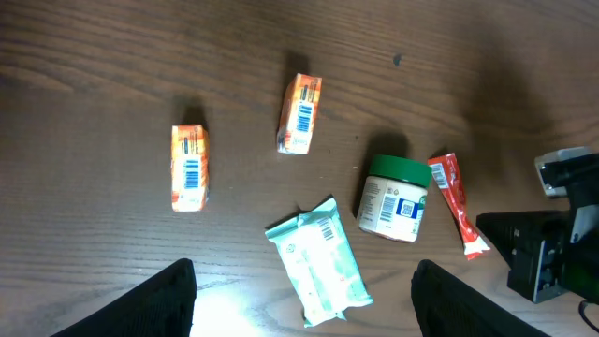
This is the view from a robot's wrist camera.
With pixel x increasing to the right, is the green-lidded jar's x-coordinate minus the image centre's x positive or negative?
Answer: Positive
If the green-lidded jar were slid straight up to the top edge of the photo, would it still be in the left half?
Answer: No
